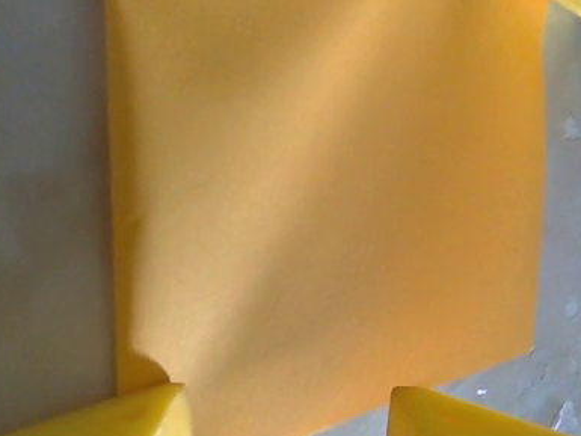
Q: Tell me how far into the scene pixel (92, 237) sits, measured from the camera.
a: 8 centimetres b: 2 centimetres c: 4 centimetres
A: a
Q: delta depth pixel (533, 313) vs pixel (242, 300)?
a: 8 centimetres b: 6 centimetres
A: b
Q: For the log: distance between pixel (393, 337) and pixel (288, 399)?
a: 10 centimetres b: 20 centimetres c: 3 centimetres d: 5 centimetres
A: c
Q: depth check: pixel (393, 337) beyond pixel (148, 228)?
a: Yes b: No
A: a
Q: Need depth of pixel (539, 79) from the camera.
a: 8 centimetres b: 13 centimetres
A: b
Q: Please tell me the depth of pixel (288, 399) as seen from the camera.
a: 11 centimetres b: 21 centimetres
A: a
